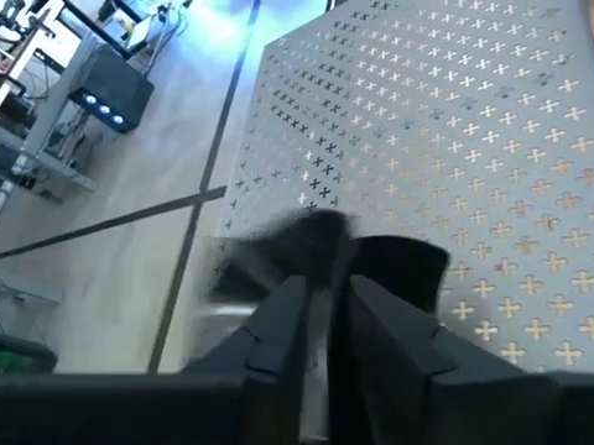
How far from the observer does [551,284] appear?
0.139m

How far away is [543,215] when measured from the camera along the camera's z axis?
0.151 m

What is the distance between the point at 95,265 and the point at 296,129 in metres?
2.695

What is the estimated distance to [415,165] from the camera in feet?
0.646

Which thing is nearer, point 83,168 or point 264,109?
point 264,109

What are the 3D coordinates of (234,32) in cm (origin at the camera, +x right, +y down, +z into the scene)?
(-46.6, -140.8, 296.8)

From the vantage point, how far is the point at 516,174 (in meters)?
0.165

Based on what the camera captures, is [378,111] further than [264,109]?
No

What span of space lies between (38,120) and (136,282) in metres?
1.618

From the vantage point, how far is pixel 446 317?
155mm

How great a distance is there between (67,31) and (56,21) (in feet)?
0.331

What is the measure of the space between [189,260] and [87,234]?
1.342 m

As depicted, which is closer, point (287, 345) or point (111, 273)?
point (287, 345)

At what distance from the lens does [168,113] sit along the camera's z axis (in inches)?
118.37

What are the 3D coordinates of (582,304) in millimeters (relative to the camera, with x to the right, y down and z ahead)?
(93, 27, 131)

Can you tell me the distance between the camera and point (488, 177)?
171 millimetres

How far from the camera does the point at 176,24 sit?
3868 millimetres
